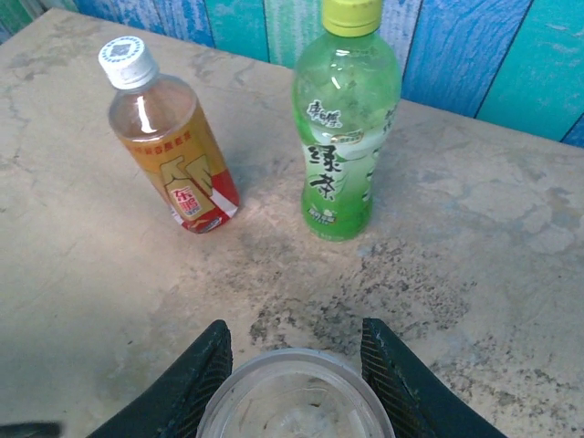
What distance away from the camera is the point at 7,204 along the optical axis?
1.302 feet

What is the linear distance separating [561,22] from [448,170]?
15.8 centimetres

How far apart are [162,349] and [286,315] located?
0.110 metres

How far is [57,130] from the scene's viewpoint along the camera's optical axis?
452 millimetres

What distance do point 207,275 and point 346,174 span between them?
6.59 inches

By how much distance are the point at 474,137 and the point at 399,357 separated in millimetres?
393

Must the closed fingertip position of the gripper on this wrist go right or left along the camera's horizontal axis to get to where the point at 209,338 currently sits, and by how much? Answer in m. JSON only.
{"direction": "left", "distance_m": 0.020}

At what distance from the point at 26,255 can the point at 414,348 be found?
38.4 cm

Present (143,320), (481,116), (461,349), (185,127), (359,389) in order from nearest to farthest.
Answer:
(359,389), (185,127), (461,349), (143,320), (481,116)

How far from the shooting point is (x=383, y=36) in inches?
15.99

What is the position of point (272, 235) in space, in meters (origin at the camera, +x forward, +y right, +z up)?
(0.353, -0.019, -0.019)

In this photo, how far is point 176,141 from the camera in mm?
253

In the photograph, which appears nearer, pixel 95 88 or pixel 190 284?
pixel 190 284

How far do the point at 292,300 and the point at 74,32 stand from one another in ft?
1.845

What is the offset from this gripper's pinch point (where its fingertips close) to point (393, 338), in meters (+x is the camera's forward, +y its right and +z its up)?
(-0.017, 0.021, 0.006)

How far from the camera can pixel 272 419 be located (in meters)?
0.074

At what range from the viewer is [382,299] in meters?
0.313

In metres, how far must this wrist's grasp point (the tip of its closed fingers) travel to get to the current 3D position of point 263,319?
0.226

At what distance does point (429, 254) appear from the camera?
331mm

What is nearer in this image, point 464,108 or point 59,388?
point 59,388

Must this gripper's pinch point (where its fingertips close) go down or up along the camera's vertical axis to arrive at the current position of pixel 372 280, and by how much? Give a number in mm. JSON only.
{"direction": "down", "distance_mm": 25}

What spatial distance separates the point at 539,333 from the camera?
29.0 centimetres

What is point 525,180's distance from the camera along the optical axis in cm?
36.4

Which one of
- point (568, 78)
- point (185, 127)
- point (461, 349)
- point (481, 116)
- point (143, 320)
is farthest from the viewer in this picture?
point (481, 116)

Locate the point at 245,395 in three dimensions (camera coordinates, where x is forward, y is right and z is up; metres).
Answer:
(0.076, -0.010, -0.038)

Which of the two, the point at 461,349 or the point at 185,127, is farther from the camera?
the point at 461,349

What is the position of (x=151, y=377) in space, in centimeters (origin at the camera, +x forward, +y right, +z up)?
(29.4, -11.7, -13.3)
